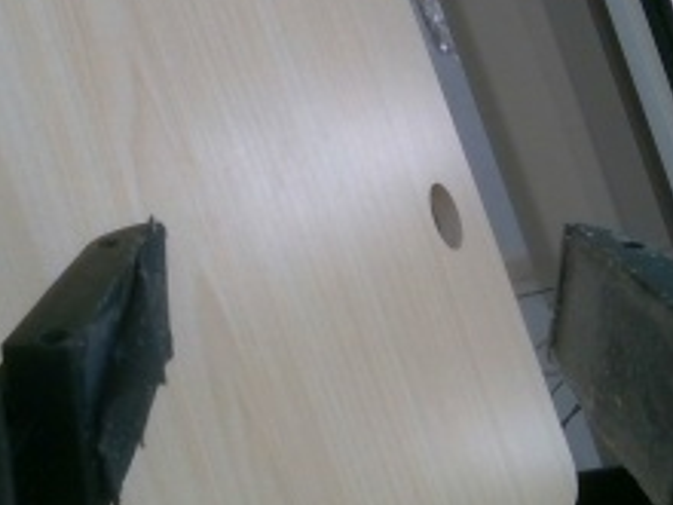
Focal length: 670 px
Operator: Identify whichever of the surface at (368, 237) and the surface at (289, 175) lies farther from the camera.
Robot: The surface at (368, 237)
Operator: what's the gap in depth from the surface at (203, 206) to the surface at (359, 430)
Robot: About 2.2in
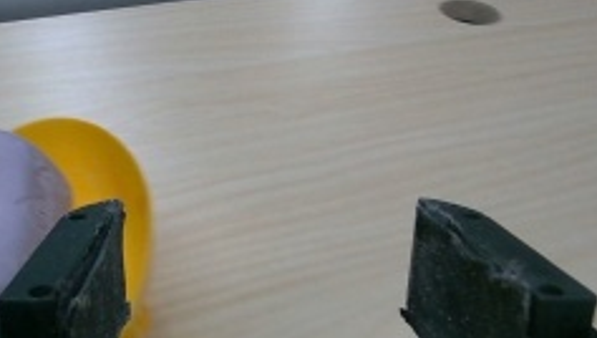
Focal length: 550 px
Operator: Identify whichever of the surface at (545, 329) and the surface at (321, 281) lies farther from the camera.
Robot: The surface at (321, 281)
Operator: what's the gap in depth from the surface at (263, 132) to the surface at (386, 81)
Robot: About 2.5in
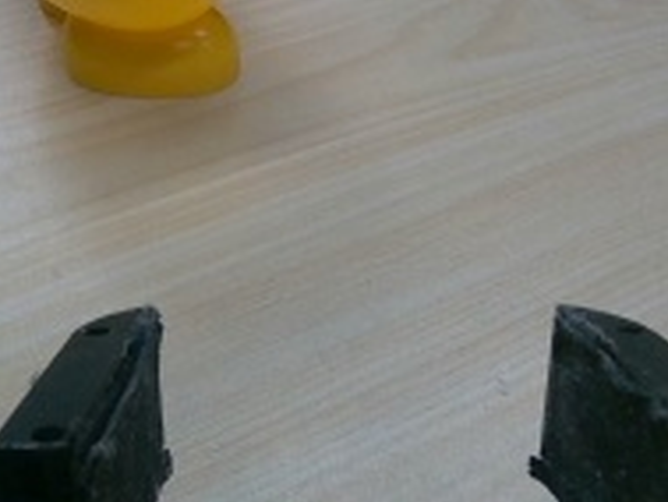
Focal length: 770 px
Operator: Identify whichever of the surface at (623, 238) and the surface at (609, 54) lies farther from the camera.
Robot: The surface at (609, 54)
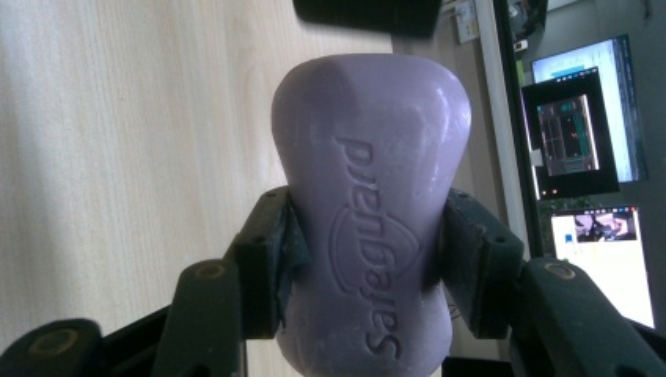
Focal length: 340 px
Operator: Identify whichever of the surface at (387, 98) and the surface at (62, 311) lies farther from the camera.
Robot: The surface at (62, 311)
